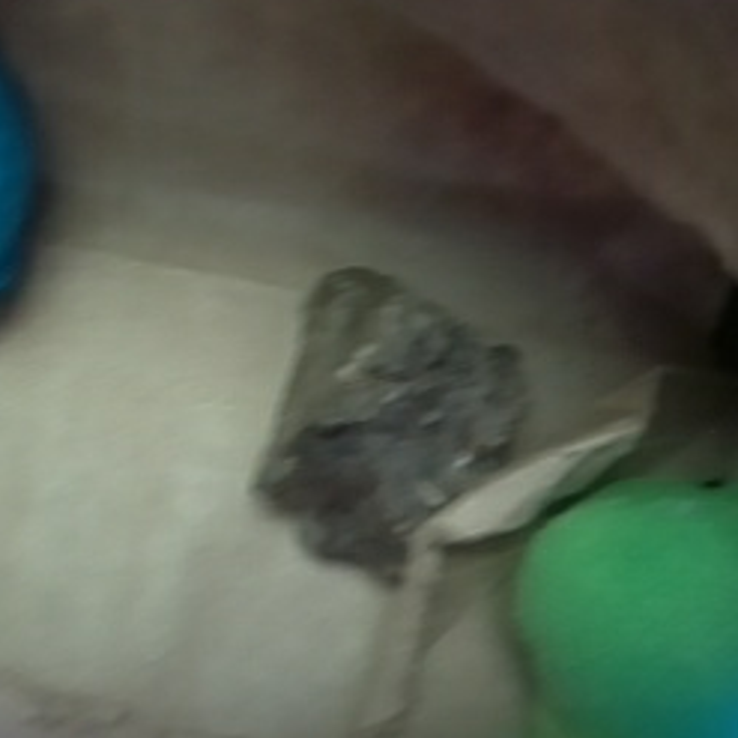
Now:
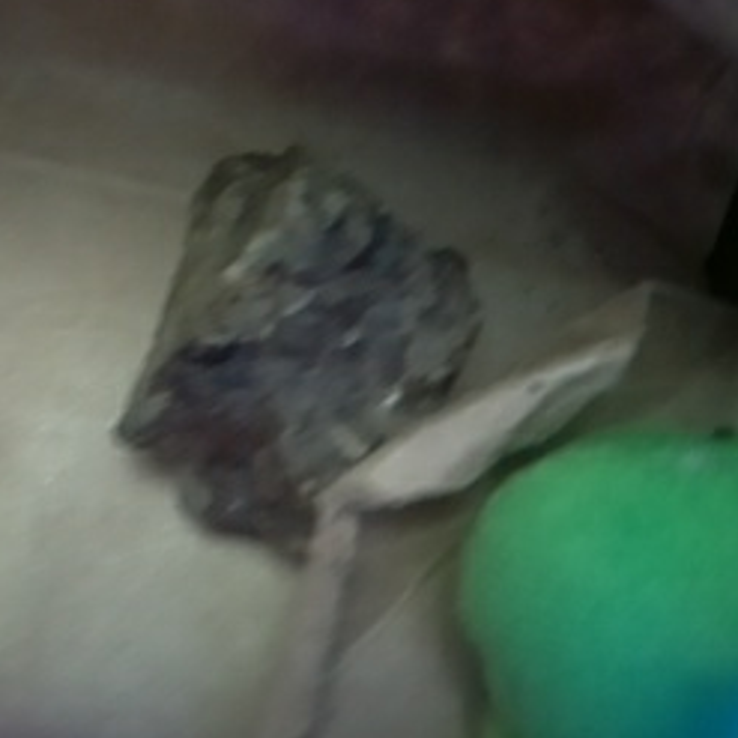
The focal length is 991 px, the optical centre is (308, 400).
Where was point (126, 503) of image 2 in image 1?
[257, 538]
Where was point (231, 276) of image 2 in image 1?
[343, 375]
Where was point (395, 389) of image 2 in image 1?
[466, 454]
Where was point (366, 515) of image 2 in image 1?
[446, 548]
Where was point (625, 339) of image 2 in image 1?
[639, 417]
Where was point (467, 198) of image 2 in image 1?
[517, 292]
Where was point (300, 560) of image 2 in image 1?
[395, 581]
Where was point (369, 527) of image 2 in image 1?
[447, 557]
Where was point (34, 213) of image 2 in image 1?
[180, 313]
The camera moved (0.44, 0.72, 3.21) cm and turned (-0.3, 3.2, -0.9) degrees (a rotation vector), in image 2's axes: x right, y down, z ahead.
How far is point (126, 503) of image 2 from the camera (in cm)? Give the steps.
Same point in image 1: (257, 538)
Lens distortion: small
Without the rotation = (257, 538) rotated by (0.3, -3.2, 0.9) degrees = (199, 532)
Disparity in x = 199 - 126 = 73 px
Pixels from centre = 199 - 308 = -109 px
Depth = (focal length * move right - pixels from centre * move ahead) / disparity = (991 * 0.44 - (-109) * 3.21) / 73 = (436.04 - (-349.89)) / 73 = 785.93 / 73 = 10.8 cm
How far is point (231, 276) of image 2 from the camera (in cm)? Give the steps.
Same point in image 1: (343, 375)
Lens distortion: small
Without the rotation = (343, 375) rotated by (0.3, -3.2, 0.9) degrees = (288, 370)
Disparity in y = 370 - 276 = 94 px
Pixels from centre = 370 - 400 = -30 px
Depth = (focal length * move down - pixels from centre * move ahead) / disparity = (991 * 0.72 - (-30) * 3.21) / 94 = (713.52 - (-96.3)) / 94 = 809.82 / 94 = 8.6 cm
